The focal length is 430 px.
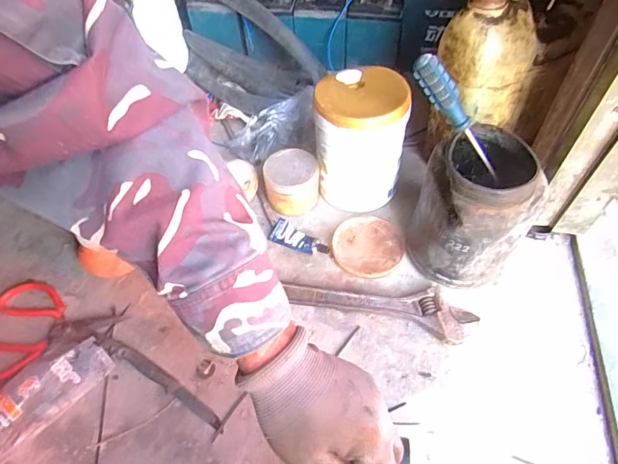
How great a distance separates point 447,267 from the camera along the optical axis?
52.9 centimetres

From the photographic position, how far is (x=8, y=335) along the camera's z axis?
56.3 cm

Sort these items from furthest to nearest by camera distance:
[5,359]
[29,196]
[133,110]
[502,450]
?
[5,359] > [502,450] > [29,196] > [133,110]

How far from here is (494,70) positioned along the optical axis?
524 millimetres

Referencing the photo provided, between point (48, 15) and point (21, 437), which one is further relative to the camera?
point (21, 437)

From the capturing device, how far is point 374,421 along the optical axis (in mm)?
288

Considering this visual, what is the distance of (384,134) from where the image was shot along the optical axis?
0.556 m

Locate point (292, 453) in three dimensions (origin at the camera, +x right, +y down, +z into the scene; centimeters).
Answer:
(-1.1, 14.8, 28.5)

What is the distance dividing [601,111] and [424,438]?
0.385 metres

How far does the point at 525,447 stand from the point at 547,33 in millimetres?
491

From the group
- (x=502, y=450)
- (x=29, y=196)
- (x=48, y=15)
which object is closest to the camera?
(x=48, y=15)

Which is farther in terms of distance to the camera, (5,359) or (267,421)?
(5,359)

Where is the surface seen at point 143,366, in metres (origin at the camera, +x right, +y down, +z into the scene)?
(-0.203, 0.165, 0.525)

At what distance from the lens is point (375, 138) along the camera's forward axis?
0.557m

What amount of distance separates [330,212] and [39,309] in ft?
1.409

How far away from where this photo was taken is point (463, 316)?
52.7 cm

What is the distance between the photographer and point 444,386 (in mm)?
497

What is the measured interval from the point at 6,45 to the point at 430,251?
45.8 centimetres

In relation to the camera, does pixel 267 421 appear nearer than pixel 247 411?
Yes

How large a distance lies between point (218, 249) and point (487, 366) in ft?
1.220

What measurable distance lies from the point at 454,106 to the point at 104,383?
0.523m

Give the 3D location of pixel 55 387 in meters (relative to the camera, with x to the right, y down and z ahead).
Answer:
(-0.289, 0.178, 0.488)

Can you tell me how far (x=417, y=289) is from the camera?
0.562 meters
